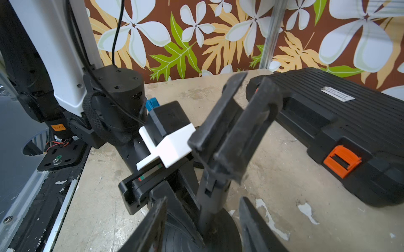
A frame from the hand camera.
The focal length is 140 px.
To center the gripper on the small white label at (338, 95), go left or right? From the hand's current position, the small white label at (338, 95) is to the right.
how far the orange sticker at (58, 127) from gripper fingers The gap from the gripper tips to the orange sticker at (58, 127) is around 38.3 cm.
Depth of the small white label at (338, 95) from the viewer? The z-distance from the camera to the small white label at (338, 95) is 35.3 cm.
